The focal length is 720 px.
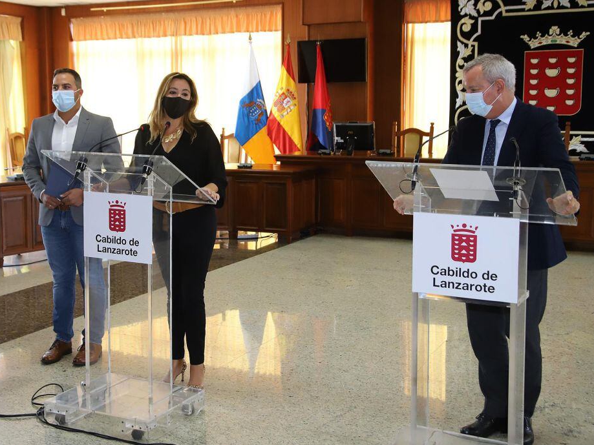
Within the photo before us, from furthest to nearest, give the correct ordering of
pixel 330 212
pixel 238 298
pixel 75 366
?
pixel 330 212
pixel 238 298
pixel 75 366

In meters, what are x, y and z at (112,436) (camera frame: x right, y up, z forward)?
(-0.74, -0.86, 2.87)

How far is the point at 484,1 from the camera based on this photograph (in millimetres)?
8430

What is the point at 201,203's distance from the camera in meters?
2.88

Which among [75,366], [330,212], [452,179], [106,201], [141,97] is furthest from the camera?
[141,97]

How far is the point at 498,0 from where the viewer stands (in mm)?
8339

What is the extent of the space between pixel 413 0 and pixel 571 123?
8.65 ft

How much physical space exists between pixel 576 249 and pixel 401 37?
3.74 m

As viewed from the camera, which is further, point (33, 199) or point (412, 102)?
point (412, 102)

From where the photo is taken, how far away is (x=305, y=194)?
7.99m

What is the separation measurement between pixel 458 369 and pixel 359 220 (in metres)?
5.42

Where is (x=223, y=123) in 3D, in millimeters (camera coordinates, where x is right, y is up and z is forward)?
(-1100, 1488, 10797)

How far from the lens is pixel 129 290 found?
338 centimetres

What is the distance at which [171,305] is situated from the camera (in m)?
3.03

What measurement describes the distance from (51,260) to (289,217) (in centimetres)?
415

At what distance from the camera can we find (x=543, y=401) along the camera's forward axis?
3.29m

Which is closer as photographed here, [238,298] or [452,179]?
[452,179]

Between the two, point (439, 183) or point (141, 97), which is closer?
point (439, 183)

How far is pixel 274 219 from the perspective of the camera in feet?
25.8

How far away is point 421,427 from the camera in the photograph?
8.48 feet

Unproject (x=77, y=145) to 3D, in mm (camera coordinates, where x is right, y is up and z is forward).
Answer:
(-1128, 395, 3664)

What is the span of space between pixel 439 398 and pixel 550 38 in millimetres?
6549

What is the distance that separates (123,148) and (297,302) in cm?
784
